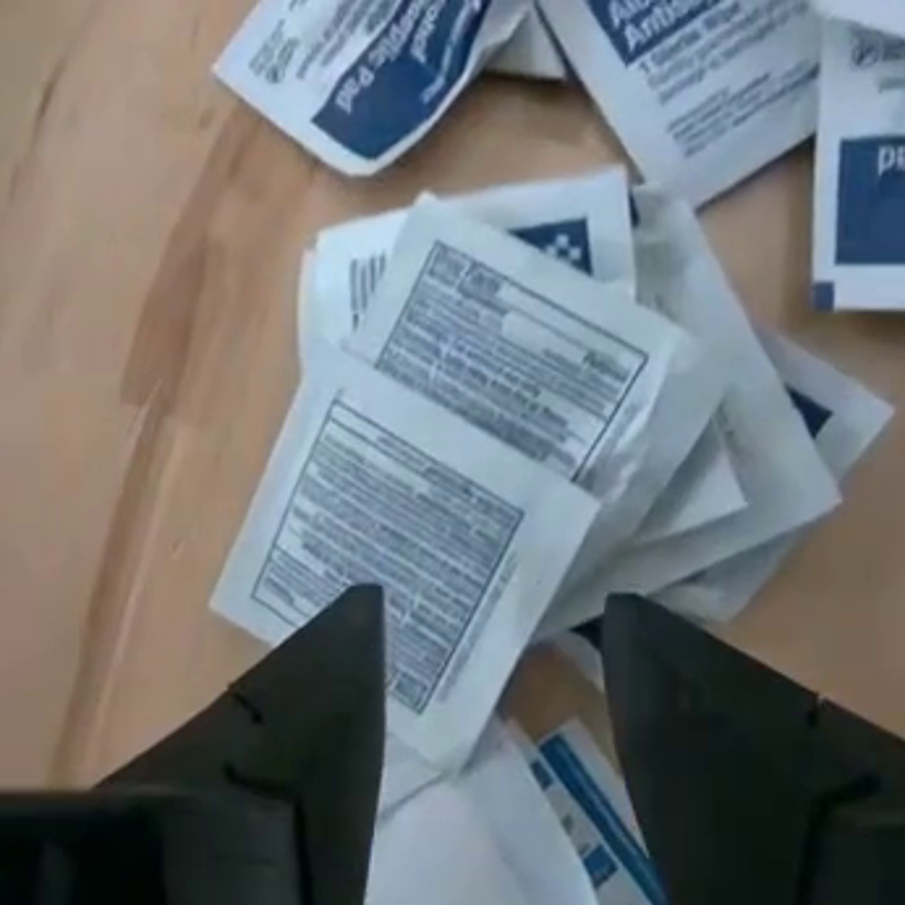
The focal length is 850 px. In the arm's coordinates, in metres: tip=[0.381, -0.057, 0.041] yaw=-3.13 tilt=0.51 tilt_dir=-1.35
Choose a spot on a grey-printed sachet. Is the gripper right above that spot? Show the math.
Grey-printed sachet: at (414, 532)
Going straight down, the gripper lands at: (503, 624)
Gap right in the picture ≈ -0.013 m
Gap up in the picture ≈ 0.014 m
Picture right, in the arm's axes = (cos(yaw), sin(yaw)) = (cos(-3.13), sin(-3.13)) = (-1.000, -0.012)
Picture up, in the arm's axes = (-sin(yaw), cos(yaw)) = (0.012, -1.000)
Move = gap right * picture right + gap up * picture up = -0.013 * (-1.000, -0.012) + 0.014 * (0.012, -1.000) = (0.013, -0.014) m
Goal = tip + move = (0.381, -0.057) + (0.013, -0.014) = (0.394, -0.071) m
Length of the move = sqrt(0.013^2 + (-0.014)^2) = 0.019 m
Lined up (within 0.02 m)? 0.019 < 0.02, so yes
